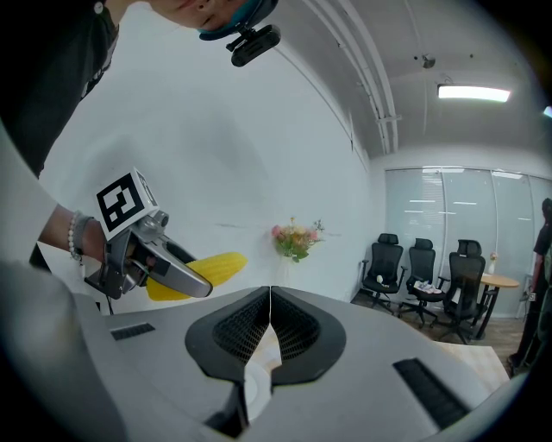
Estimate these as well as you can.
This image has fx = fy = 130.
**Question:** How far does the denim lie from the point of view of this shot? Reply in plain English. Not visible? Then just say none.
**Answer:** none

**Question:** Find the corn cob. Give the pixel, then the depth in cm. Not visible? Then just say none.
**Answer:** 204,271, 16.3 cm

